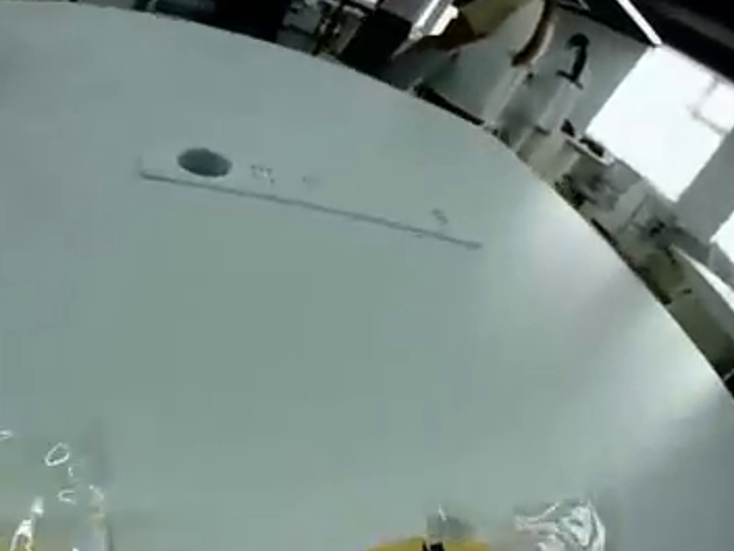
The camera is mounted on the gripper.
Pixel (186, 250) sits 21.6cm from the camera.
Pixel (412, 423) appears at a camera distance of 19.2cm.
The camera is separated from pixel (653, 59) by 431.6cm.
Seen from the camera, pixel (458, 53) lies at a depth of 166.4cm.
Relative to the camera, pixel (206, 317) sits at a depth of 18.8cm.
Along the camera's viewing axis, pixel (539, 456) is 20.7cm out.
